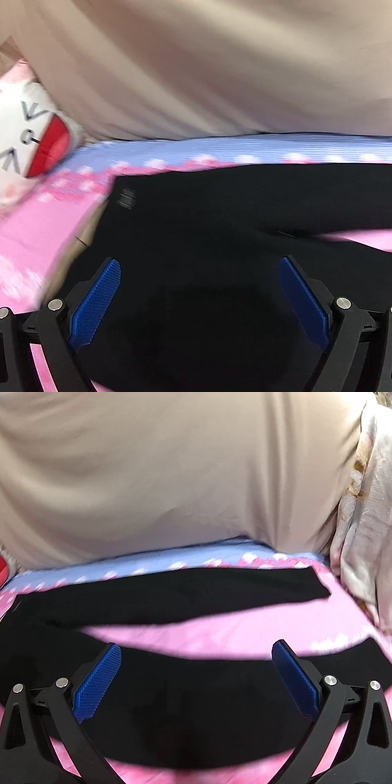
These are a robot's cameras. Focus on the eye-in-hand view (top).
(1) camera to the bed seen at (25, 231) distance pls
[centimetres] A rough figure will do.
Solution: 35 centimetres
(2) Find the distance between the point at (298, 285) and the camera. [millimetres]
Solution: 85 millimetres
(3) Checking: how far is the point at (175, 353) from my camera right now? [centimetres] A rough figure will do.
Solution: 17 centimetres
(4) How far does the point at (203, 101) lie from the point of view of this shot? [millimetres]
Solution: 404 millimetres
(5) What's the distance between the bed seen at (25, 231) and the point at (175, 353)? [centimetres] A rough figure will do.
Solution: 39 centimetres
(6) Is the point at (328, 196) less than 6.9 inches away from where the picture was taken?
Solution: no
